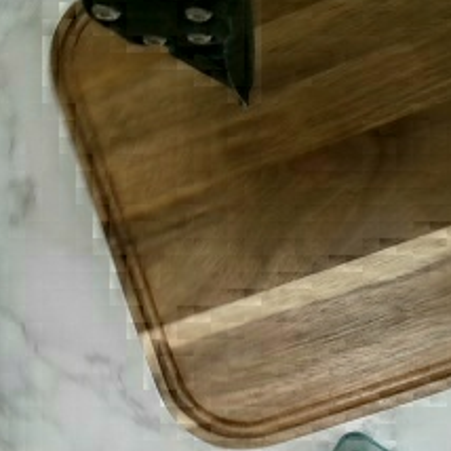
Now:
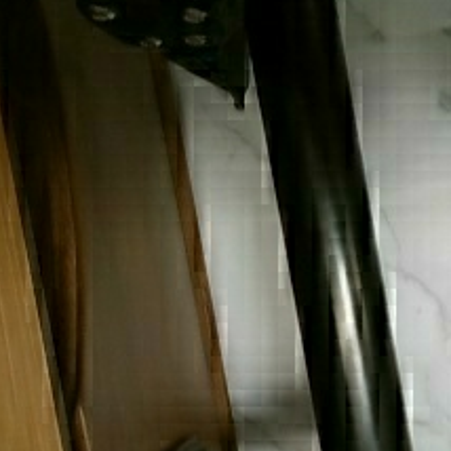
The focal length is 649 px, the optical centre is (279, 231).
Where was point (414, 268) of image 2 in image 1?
[7, 307]
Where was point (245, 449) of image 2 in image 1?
out of view
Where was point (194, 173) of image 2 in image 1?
out of view
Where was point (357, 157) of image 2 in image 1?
out of view
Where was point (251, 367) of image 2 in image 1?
out of view
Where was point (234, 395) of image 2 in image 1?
out of view
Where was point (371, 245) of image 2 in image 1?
out of view
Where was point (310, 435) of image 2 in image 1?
out of view
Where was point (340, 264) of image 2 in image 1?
out of view
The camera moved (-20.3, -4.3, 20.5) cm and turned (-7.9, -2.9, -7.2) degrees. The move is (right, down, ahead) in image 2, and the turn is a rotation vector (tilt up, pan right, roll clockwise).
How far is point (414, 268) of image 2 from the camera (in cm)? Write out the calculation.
Match in image 1: (7, 307)
Lens distortion: small
With the camera's turn undone = (7, 307) rotated by (7.9, 2.9, 7.2) degrees = (44, 185)
Shift in x = 44 - 414 = -370 px
Pixels from centre = 44 - 279 = -235 px
Depth = (focal length · move right - pixels from centre · move ahead) / shift = (649 · (-20.3) - (-235) · 20.5) / (-370) = (-13174.7 - (-4817.5)) / (-370) = -8357.2 / (-370) = 22.6 cm
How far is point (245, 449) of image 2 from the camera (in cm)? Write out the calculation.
Match in image 1: out of view, so can't triangulate
Depth by eye ≈ 23.4 cm
